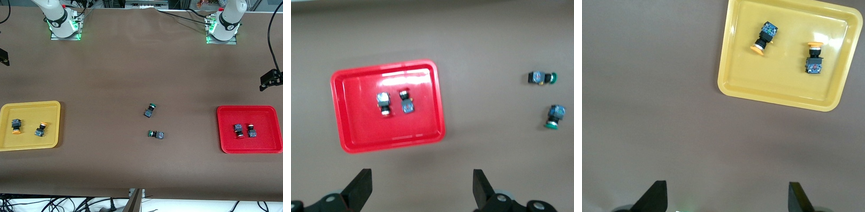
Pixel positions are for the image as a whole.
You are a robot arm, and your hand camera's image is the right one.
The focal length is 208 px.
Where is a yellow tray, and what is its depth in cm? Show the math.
Position in the image: (726, 52)
Edges: (723, 38), (850, 63)
Apparent size = √((850 − 723)² + (63 − 38)²) = 129 px
Real size ≈ 33.6 cm
Depth = focal length × real size / apparent size = 208 × 33.6 / 129 = 54.2 cm
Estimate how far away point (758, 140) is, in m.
0.62
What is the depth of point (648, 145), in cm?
62.1
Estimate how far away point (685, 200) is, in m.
0.68
